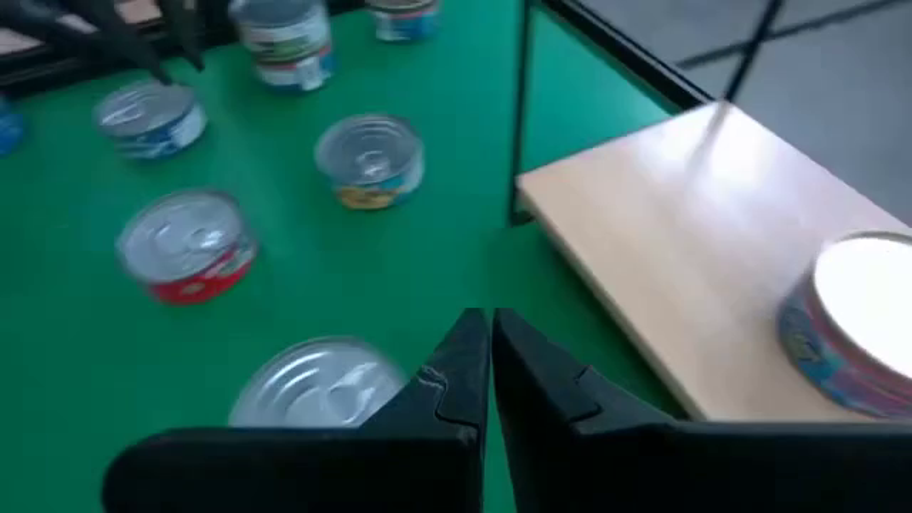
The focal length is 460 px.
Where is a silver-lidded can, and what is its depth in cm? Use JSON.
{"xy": [368, 147], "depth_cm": 37.7}
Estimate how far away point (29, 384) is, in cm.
30.0
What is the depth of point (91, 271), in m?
0.354
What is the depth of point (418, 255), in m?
0.347
